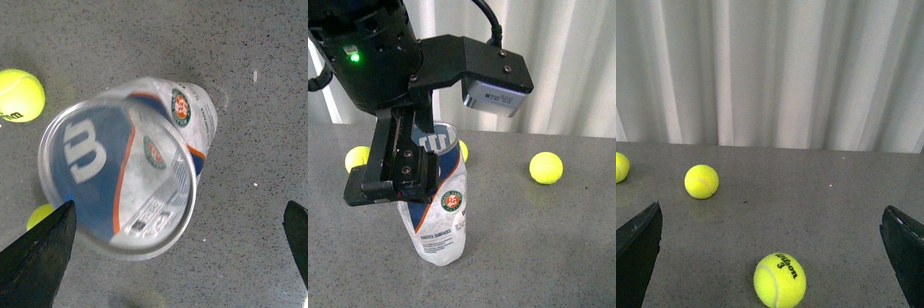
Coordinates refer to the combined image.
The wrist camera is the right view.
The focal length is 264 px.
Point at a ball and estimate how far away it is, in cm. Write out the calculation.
Location: (779, 279)
Edges: (753, 280), (805, 280)
Span in pixels = 805 - 753 = 52 px
Actual span ≈ 6.6 cm
Depth = focal length × actual span / span in pixels = 264 × 6.6 / 52 = 33.5 cm
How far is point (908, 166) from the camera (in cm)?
65.3
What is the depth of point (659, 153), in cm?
68.3
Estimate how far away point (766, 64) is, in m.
0.633
